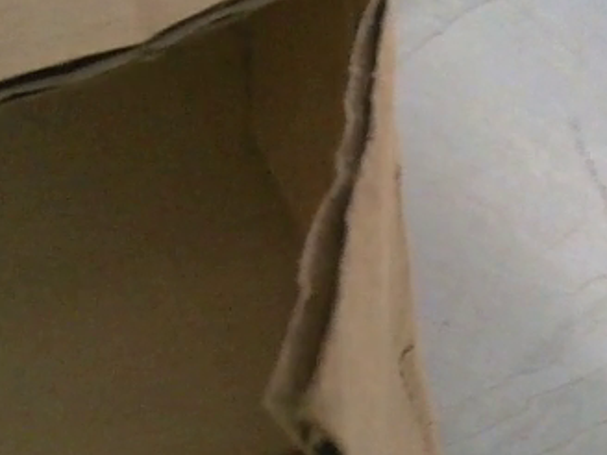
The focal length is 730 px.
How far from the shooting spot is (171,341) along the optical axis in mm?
200

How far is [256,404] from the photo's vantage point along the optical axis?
0.202 meters

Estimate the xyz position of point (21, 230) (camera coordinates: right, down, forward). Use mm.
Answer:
(-74, 1, 197)

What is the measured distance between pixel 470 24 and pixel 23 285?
0.480 ft

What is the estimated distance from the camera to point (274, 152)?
0.198 metres

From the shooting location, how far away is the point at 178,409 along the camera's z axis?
0.657 feet

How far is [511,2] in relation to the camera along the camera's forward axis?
0.218m

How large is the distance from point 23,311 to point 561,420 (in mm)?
158

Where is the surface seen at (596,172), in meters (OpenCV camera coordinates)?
(0.090, -0.017, 0.218)

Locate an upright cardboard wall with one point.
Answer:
(354, 298)

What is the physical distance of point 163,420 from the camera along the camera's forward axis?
20.0cm

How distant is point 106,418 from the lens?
199 millimetres

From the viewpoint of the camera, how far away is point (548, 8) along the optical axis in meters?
0.219

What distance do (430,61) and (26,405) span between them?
0.149 m
